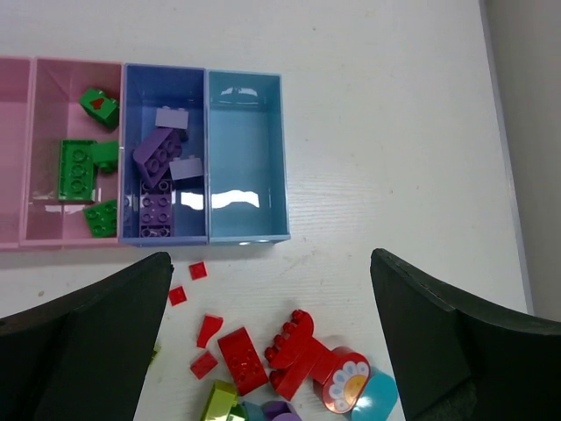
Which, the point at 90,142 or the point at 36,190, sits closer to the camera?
the point at 36,190

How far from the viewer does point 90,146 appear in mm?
357

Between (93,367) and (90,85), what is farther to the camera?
(90,85)

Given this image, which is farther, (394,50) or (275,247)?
(394,50)

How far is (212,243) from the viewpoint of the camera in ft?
1.040

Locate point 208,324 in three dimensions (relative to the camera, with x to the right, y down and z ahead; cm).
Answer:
(-7.5, 11.3, 35.1)

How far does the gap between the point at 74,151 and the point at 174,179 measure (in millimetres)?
108

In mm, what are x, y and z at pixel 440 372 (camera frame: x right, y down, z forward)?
(39, 39, 84)

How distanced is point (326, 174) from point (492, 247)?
241 mm

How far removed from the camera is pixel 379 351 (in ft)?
1.297

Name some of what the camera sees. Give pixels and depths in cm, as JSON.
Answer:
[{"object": "narrow pink bin", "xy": [47, 96], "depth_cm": 32.0}, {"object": "purple-blue container", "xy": [166, 83], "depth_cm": 34.9}, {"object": "loose red legos", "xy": [303, 351], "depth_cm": 34.8}]

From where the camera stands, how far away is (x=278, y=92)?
0.350 m

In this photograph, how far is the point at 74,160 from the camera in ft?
1.139

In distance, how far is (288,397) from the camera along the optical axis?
13.26 inches

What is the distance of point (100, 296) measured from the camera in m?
0.095

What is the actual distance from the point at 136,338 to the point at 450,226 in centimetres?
42.0

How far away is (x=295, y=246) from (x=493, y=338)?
13.12 inches

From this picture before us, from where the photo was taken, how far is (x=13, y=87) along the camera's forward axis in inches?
13.21
